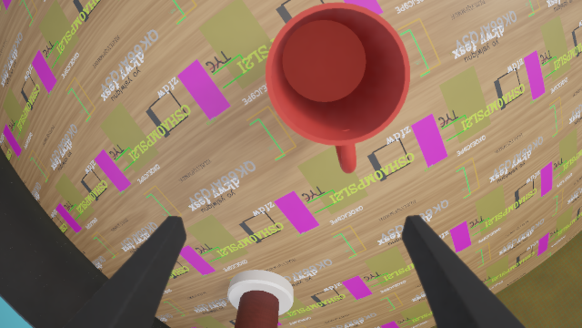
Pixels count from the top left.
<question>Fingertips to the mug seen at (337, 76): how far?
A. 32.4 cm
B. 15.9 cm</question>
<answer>B</answer>
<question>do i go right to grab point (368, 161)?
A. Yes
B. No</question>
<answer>A</answer>
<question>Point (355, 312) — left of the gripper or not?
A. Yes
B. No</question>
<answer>B</answer>
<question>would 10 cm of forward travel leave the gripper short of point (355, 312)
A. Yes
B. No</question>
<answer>A</answer>
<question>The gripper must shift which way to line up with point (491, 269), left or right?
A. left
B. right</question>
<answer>B</answer>
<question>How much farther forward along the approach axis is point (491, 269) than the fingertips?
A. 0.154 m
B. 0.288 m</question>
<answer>A</answer>
